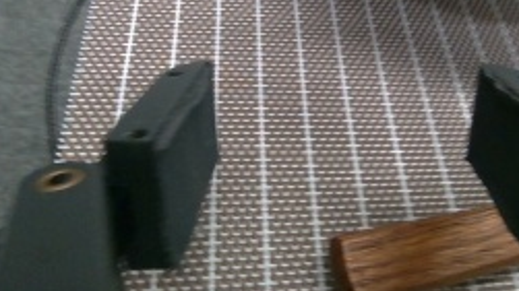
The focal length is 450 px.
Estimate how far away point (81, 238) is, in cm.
5.7
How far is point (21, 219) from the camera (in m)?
0.060
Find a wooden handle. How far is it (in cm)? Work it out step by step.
Pixel: (400, 261)
Edge pixels: (419, 219), (437, 287)
Apparent span = sqrt((437 - 419)**2 + (287 - 219)**2) = 70 px
True span ~ 1.6 cm
Depth = focal length * true span / apparent span = 450 * 1.6 / 70 = 10.3 cm
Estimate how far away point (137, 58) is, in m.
0.130
